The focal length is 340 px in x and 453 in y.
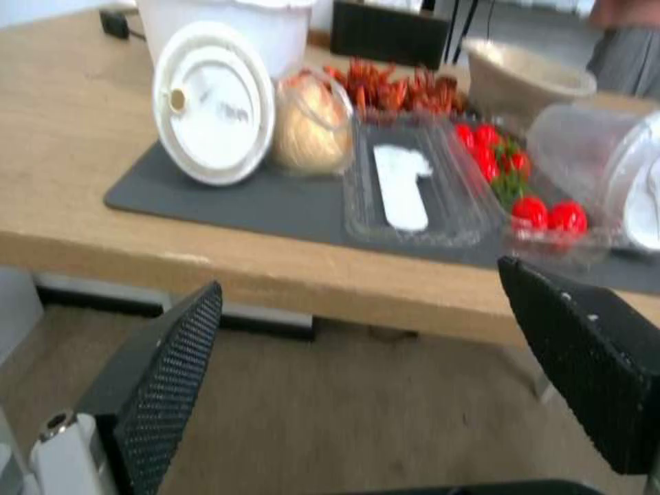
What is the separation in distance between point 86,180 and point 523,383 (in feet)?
4.390

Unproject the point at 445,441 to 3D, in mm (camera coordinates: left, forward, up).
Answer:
(-346, 1003, -426)

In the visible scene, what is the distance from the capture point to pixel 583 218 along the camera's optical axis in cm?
26.2

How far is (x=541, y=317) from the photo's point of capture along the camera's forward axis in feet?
0.330

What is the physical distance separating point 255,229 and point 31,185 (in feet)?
0.557

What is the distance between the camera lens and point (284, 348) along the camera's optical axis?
1.153 m

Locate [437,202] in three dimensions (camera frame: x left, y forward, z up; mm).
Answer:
(-98, 305, 34)

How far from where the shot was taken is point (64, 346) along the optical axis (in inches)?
41.18

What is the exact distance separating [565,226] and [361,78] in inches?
12.11

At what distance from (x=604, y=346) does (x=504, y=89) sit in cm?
42.6

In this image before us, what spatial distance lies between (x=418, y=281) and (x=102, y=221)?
0.723 ft

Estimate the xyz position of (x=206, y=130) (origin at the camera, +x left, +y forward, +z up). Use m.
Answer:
(0.095, 0.257, 0.070)

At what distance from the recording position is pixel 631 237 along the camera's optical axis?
0.274 meters

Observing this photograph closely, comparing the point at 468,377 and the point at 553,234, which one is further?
the point at 468,377

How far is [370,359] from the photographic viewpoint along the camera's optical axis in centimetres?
117.1

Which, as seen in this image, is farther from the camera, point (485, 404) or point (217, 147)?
point (485, 404)

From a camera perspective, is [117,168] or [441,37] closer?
[117,168]

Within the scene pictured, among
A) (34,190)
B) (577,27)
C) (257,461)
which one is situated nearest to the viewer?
(34,190)

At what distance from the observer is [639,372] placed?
7.1 cm

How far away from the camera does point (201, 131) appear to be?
0.256 meters

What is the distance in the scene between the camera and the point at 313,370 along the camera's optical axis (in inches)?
43.84

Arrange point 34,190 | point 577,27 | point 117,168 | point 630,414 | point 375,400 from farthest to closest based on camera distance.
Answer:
point 577,27 → point 375,400 → point 117,168 → point 34,190 → point 630,414

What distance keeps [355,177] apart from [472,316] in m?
0.142
